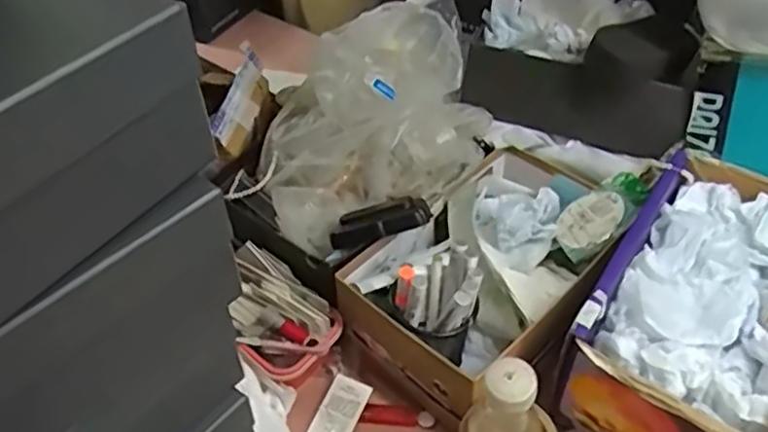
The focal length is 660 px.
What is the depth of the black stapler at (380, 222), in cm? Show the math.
Endpoints: (329, 237), (428, 206)
Physical span ≈ 11.0 cm
Span in pixels = √((428 - 329)² + (237 - 206)²) = 104 px
Depth = focal length · physical span / span in pixels = 660 · 11.0 / 104 = 69.8 cm
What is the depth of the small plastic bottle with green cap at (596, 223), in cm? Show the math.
Endpoints: (554, 249), (642, 179)
Physical span ≈ 12.5 cm
Span in pixels = √((642 - 554)² + (249 - 179)²) = 112 px
Depth = focal length · physical span / span in pixels = 660 · 12.5 / 112 = 73.7 cm
